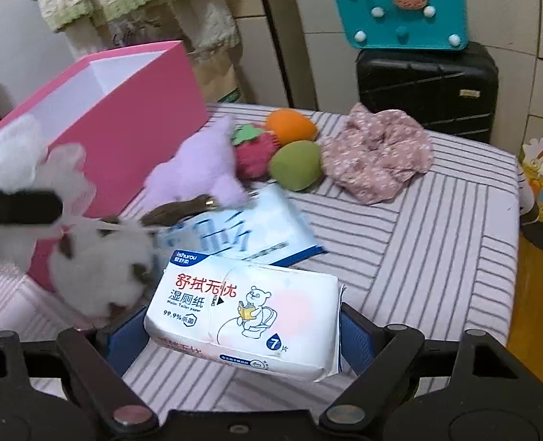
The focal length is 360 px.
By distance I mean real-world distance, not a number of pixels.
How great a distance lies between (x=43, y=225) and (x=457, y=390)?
179 millimetres

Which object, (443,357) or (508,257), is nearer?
(443,357)

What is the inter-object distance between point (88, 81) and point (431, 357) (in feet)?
1.82

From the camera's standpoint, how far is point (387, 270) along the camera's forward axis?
0.815ft

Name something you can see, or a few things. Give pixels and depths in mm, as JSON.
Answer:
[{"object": "felt bag", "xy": [403, 14], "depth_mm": 684}, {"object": "scrunchie", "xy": [377, 149], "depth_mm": 292}, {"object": "plush toy", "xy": [194, 169], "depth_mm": 294}, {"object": "wet-wipe pack", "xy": [243, 320], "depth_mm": 130}, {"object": "open box", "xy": [127, 120], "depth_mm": 328}, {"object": "table cloth", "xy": [412, 232], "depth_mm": 267}]

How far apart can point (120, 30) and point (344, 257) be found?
1499 millimetres

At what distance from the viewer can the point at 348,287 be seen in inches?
9.69

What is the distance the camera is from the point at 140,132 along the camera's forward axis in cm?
34.7

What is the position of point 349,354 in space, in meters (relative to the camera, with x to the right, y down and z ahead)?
(0.028, 0.047, 0.119)

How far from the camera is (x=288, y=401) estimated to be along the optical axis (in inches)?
7.83

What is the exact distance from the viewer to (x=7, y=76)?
1.10 meters

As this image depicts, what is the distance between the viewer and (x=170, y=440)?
0.05 m

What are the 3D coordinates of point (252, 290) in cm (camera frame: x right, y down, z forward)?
(-0.7, 2.7, 13.7)

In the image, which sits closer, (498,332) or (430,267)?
(498,332)

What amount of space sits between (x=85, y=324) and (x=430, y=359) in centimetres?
26.9

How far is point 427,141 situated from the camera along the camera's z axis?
31.0cm

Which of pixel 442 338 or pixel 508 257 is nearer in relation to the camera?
pixel 442 338

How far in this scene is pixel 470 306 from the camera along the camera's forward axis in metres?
0.21
